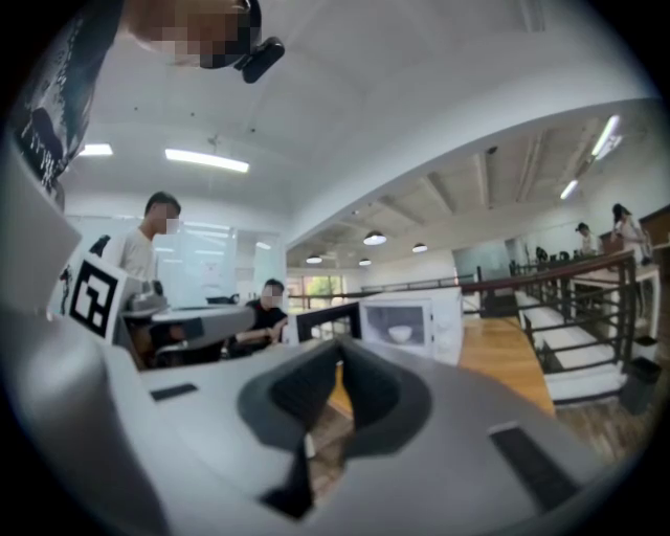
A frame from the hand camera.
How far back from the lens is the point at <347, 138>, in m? 2.05 m
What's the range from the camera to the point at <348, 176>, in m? 2.02 m
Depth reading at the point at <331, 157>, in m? 2.34 m
